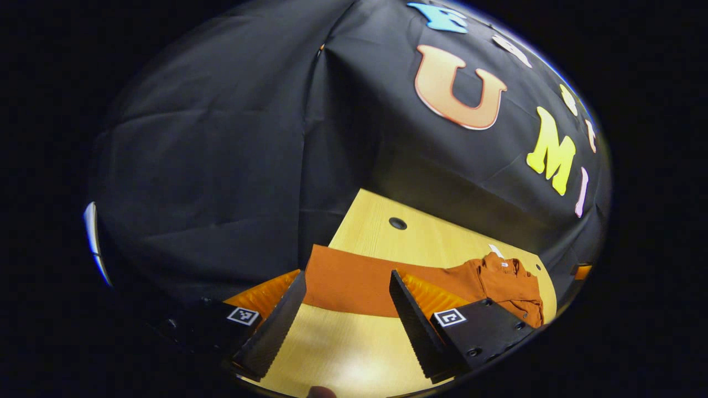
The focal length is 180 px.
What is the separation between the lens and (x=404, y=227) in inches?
18.07

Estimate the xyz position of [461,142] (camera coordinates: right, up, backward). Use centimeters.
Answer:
(31.0, 19.5, -40.8)

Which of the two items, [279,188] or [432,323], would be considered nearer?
[432,323]

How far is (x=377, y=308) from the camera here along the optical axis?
0.217 m

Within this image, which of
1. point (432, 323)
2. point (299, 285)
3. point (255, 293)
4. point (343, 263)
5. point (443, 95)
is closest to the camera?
point (432, 323)

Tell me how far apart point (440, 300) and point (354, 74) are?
21.97 inches

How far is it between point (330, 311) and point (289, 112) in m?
0.503

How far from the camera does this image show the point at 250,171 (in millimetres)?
408

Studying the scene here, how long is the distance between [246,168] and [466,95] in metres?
0.655

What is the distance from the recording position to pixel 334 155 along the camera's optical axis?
0.522 metres

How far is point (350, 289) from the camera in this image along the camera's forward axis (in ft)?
0.785

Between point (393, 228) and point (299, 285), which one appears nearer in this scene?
point (299, 285)

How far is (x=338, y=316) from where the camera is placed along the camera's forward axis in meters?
0.192

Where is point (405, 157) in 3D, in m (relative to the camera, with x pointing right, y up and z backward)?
(0.153, 0.148, -0.479)

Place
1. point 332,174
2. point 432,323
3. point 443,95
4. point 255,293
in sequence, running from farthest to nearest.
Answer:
point 332,174, point 443,95, point 255,293, point 432,323

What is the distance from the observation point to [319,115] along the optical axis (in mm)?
448

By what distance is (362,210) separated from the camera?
18.92 inches

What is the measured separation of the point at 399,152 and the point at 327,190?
270mm

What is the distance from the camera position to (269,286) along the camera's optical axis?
10.4cm

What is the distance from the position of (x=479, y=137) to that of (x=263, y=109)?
59.4 cm

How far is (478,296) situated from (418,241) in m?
0.228

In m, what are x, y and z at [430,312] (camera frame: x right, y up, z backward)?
(0.045, -0.072, -0.077)

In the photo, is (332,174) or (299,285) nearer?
(299,285)
